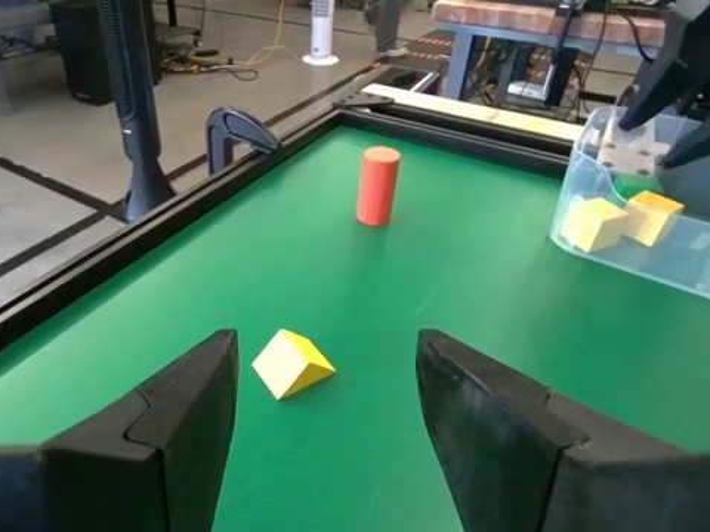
Suppose the photo is turned upside down. Does the cylinder located at (382, 157) end up nearer the bottom than the yellow wedge block located at (290, 364)?
A. yes
B. no
A. yes
To look directly at the cube located at (596, 219), should a person facing the camera head-on turn right or left?
A. right
B. left
B. left
Is the cube located at (596, 219) the wrong answer to 'which is more to the left in this image, the cube located at (596, 219) or the cylinder located at (382, 157)?'
A. no
B. yes
B. yes
If the gripper ignored the item closer to the image's top edge, which of the cube located at (596, 219) or the yellow wedge block located at (290, 364) would it pick?
A. the yellow wedge block
B. the cube
A. the yellow wedge block
